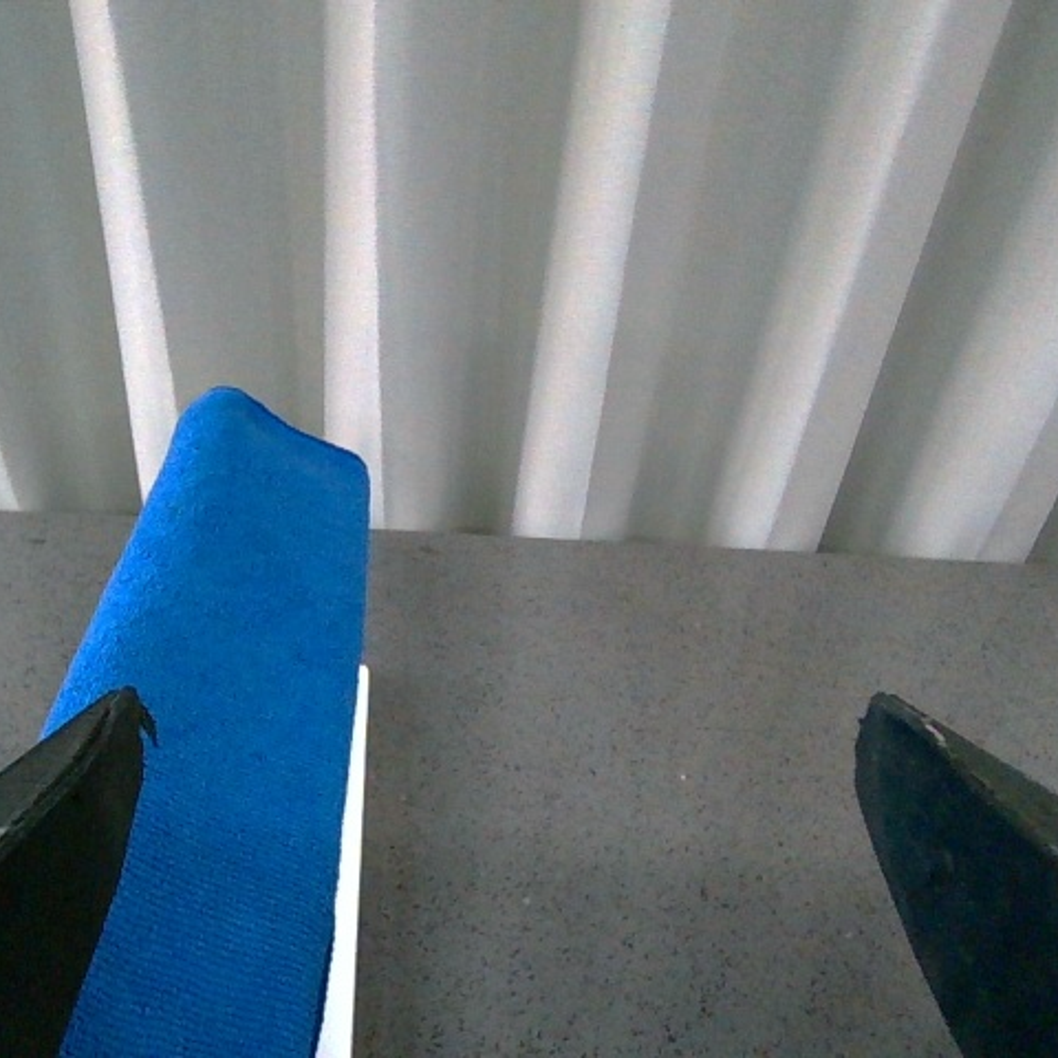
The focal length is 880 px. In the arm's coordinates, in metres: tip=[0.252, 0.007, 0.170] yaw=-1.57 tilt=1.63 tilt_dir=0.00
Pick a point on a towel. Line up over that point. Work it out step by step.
Towel: pixel (225, 728)
Where the gripper would land: below the picture
Offset right in the picture ≈ -0.058 m
Offset up in the picture ≈ 0.123 m
Picture right, in the arm's axes = (cos(yaw), sin(yaw)) = (cos(-1.57), sin(-1.57)) = (0.001, -1.000)
Picture up, in the arm's axes = (-sin(yaw), cos(yaw)) = (1.000, 0.001)
Move = offset right × picture right + offset up × picture up = -0.058 × (0.001, -1.000) + 0.123 × (1.000, 0.001) = (0.123, 0.058) m
Goal = tip + move = (0.252, 0.007) + (0.123, 0.058) = (0.375, 0.065) m
Distance to move = √(0.123² + 0.058²) = 0.136 m
Lined up before moving (within 0.02 m)? 0.136 ≥ 0.02, so no
